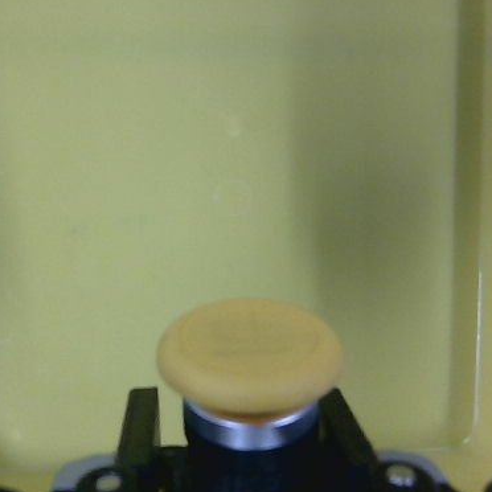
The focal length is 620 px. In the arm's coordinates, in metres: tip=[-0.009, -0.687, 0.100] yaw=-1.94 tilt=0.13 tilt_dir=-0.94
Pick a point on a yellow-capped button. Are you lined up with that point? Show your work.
Yellow-capped button: pixel (246, 359)
Where the gripper would land: (201, 341)
Gap right in the image ≈ 0.000 m
Gap up in the image ≈ 0.023 m (measured in the arm's xy plane; from this camera angle, the point appears below the landing spot)
Image right, in the arm's axes = (cos(yaw), sin(yaw)) = (cos(-1.94), sin(-1.94)) = (-0.361, -0.933)
Image up, in the arm's axes = (-sin(yaw), cos(yaw)) = (0.933, -0.361)
Move = gap right × image right + gap up × image up = 0.000 × (-0.361, -0.933) + 0.023 × (0.933, -0.361) = (0.021, -0.008) m
Target = tip + move = (-0.009, -0.687) + (0.021, -0.008) = (0.012, -0.695) m
Length of the move = √(0.021² + (-0.008)²) = 0.022 m
Lined up (within 0.02 m)? 0.022 ≥ 0.02, so no
